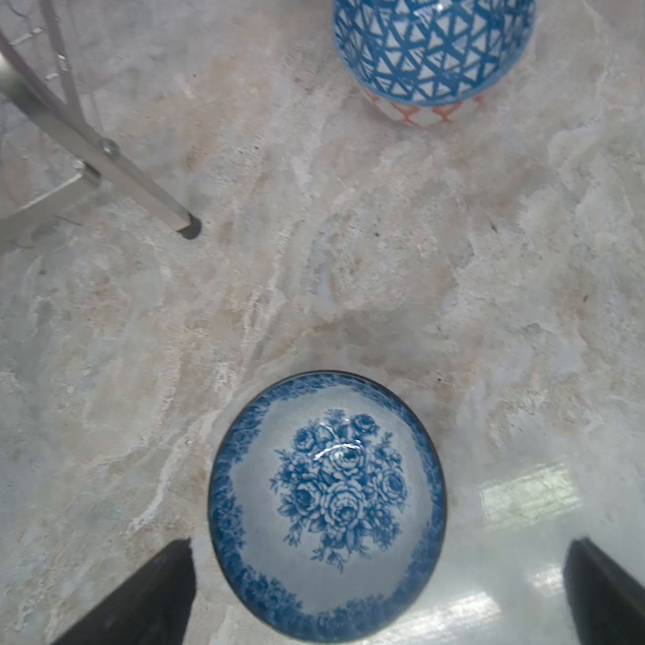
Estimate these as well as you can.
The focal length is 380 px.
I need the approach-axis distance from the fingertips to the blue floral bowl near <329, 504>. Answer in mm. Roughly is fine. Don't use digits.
One hundred six millimetres
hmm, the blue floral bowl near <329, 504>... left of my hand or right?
Left
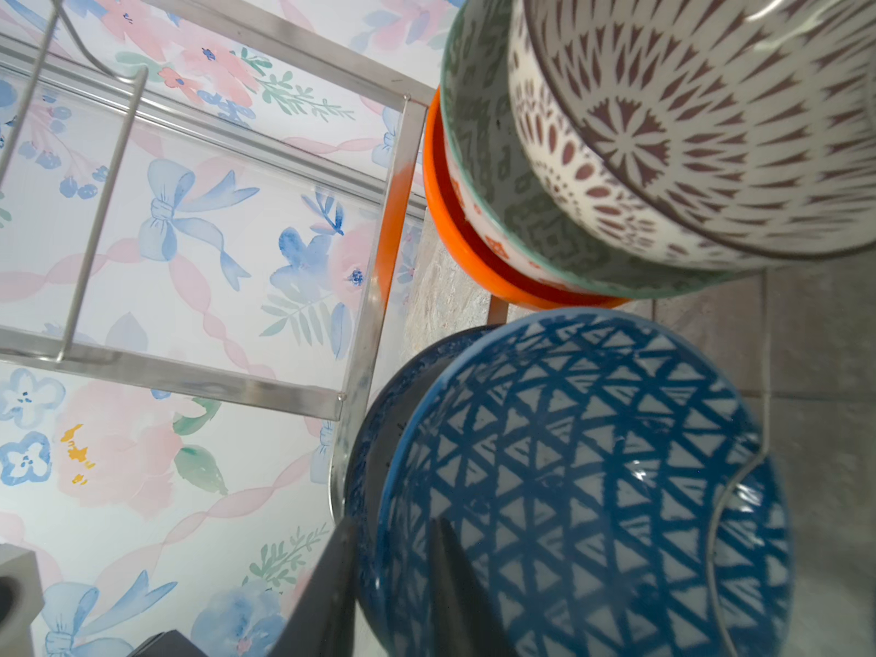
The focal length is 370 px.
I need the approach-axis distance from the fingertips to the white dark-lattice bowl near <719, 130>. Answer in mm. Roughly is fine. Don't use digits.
Seventy-two millimetres
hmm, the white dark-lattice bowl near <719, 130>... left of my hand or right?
Right
